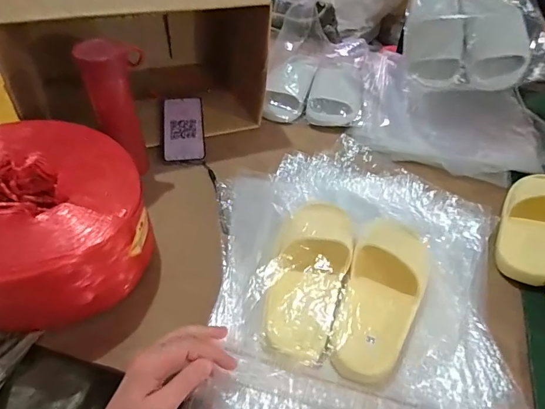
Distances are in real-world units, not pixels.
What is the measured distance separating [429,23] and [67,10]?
25.96 inches

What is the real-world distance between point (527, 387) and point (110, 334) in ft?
1.733

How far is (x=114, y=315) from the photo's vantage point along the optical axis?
518mm

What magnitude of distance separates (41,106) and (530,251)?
0.848 m

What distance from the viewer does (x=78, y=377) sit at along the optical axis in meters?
0.483

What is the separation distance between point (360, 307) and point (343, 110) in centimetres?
46.6

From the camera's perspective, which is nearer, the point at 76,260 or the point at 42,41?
the point at 76,260

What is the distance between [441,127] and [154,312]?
0.659 m

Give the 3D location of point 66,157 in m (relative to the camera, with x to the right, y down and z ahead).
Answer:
(-0.281, -0.064, 0.532)

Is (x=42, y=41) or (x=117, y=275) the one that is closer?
(x=117, y=275)

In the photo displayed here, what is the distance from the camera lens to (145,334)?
0.509 metres

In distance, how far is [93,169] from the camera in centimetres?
52.1

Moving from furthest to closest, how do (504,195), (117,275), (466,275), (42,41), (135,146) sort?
(42,41), (504,195), (135,146), (466,275), (117,275)

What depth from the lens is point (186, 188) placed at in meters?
0.681

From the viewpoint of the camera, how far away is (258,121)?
0.806 metres

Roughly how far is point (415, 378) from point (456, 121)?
57.8 centimetres

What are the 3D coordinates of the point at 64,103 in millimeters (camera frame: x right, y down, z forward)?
(-502, -245, 944)

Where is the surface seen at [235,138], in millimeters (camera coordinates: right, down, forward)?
(-74, -129, 772)

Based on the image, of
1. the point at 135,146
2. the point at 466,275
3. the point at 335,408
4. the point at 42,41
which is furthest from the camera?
the point at 42,41

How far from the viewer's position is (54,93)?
36.05 inches

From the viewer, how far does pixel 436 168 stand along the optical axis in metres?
0.758

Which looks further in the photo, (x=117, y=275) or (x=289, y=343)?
(x=117, y=275)

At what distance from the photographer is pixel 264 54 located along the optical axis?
0.713 metres
